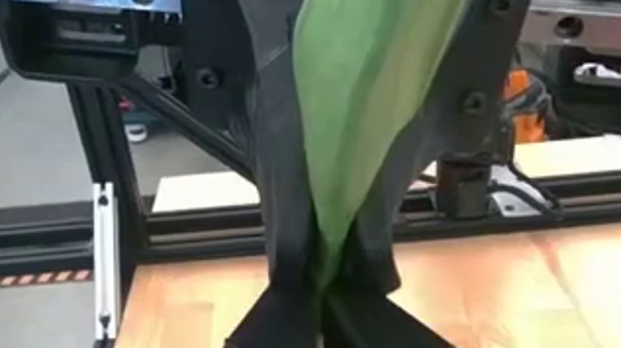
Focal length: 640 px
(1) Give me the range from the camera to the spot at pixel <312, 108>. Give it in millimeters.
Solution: It's 97 mm away.
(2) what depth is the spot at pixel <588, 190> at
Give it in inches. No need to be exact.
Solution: The depth is 29 in.
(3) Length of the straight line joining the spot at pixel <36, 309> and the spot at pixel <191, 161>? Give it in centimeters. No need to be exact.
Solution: I'd say 95 cm.
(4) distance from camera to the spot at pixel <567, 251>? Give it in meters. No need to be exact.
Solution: Roughly 0.65 m from the viewpoint.
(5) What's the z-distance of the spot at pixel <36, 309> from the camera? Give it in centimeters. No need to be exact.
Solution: Its depth is about 192 cm.
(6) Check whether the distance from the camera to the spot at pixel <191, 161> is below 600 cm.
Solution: yes
